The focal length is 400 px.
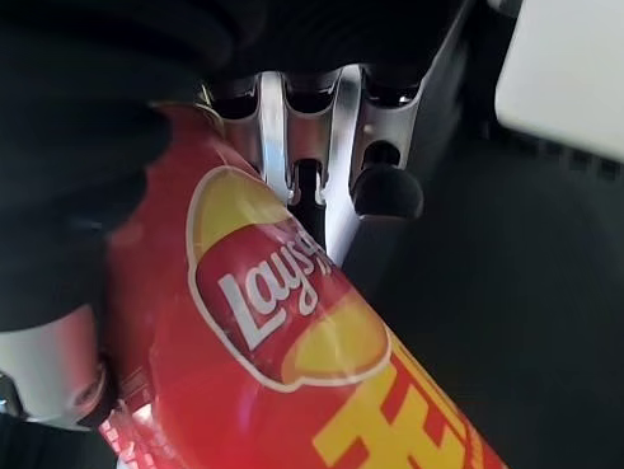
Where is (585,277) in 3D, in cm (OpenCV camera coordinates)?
(28.4, 4.6, 44.8)

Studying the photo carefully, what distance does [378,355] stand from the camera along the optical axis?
0.300 feet

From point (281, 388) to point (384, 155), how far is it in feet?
0.292

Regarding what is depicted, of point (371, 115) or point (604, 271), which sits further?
point (604, 271)

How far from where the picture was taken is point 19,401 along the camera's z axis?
0.068 m

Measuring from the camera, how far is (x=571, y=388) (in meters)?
0.454

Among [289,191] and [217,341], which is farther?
[289,191]

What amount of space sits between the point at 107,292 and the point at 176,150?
1.34 inches

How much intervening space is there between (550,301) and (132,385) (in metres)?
0.486

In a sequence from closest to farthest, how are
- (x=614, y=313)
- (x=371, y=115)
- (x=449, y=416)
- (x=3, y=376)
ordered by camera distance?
(x=3, y=376)
(x=449, y=416)
(x=371, y=115)
(x=614, y=313)

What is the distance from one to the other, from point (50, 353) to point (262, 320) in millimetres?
39

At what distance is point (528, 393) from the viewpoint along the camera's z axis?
0.472m

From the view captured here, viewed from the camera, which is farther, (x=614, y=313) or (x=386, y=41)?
(x=614, y=313)

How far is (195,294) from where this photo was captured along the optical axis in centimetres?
8.0

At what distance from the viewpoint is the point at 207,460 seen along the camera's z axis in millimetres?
75

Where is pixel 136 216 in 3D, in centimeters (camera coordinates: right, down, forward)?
(-3.6, -0.4, 7.8)

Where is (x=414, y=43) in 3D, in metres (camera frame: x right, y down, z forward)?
(0.020, -0.038, 0.082)

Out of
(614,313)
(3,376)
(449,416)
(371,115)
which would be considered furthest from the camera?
(614,313)

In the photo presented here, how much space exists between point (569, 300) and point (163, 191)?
48.9 centimetres

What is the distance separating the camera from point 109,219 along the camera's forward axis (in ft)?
0.187

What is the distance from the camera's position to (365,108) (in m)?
0.132

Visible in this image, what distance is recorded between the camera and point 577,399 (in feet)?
1.483
